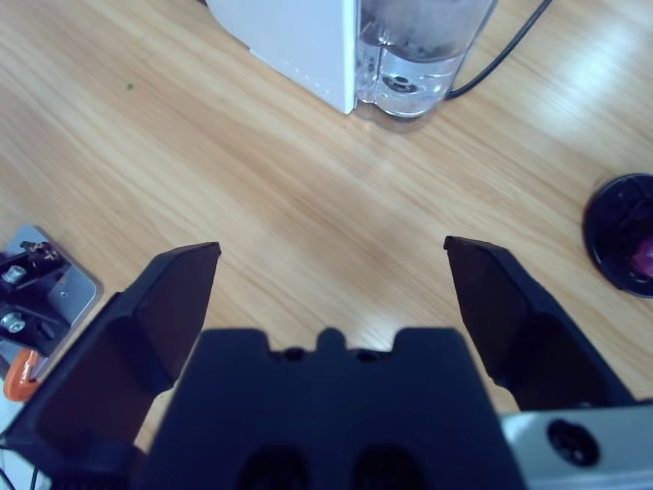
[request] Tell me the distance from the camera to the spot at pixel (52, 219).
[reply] Roughly 29.6 cm.
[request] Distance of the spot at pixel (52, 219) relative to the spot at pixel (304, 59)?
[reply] Roughly 28.9 cm.
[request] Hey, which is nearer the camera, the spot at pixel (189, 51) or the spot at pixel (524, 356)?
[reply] The spot at pixel (524, 356).
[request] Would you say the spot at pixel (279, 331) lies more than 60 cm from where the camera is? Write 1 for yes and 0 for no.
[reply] 0
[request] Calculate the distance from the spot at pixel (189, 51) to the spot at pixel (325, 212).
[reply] Roughly 22.6 cm.
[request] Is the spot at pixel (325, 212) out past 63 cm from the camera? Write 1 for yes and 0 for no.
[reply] 0
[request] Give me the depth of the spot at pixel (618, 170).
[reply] Roughly 27.1 cm.
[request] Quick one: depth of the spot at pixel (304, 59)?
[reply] Roughly 25.5 cm.
